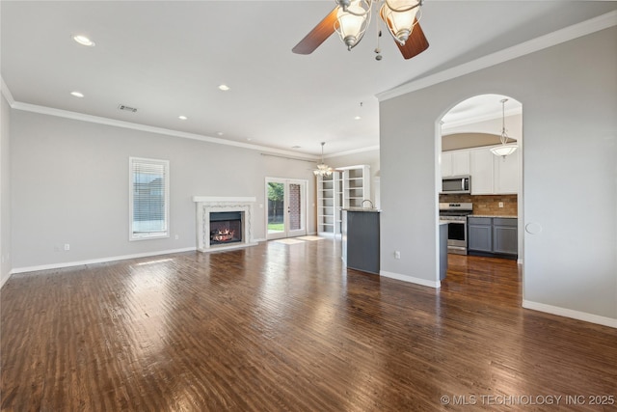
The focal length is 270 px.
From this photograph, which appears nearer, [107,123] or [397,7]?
[397,7]

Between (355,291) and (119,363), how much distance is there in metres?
2.79

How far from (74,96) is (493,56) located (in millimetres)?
6564

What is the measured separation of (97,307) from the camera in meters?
3.36

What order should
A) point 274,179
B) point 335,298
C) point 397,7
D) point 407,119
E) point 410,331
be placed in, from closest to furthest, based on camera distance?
point 397,7
point 410,331
point 335,298
point 407,119
point 274,179

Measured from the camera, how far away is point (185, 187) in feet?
23.3

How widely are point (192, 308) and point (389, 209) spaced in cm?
329

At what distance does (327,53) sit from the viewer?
132 inches

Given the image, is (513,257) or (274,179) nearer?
(513,257)

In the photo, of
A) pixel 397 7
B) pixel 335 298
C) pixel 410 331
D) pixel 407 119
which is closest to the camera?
pixel 397 7

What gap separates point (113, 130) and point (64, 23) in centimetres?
375

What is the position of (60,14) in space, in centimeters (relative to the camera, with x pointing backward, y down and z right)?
(-263, -189, -245)

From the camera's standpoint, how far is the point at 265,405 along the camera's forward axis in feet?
5.60

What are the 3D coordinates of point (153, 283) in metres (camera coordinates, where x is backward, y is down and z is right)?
(-4.34, 1.26, -2.53)

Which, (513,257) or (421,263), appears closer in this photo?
(421,263)

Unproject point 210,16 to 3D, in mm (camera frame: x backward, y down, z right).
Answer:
(-2670, -1898, -983)

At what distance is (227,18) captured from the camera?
8.87ft

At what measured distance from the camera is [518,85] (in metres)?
3.25

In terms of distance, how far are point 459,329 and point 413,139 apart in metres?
2.75

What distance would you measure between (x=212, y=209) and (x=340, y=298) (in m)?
5.10

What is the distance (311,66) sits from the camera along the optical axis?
3.66 m

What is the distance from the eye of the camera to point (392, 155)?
4.45 m

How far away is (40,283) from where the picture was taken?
435cm
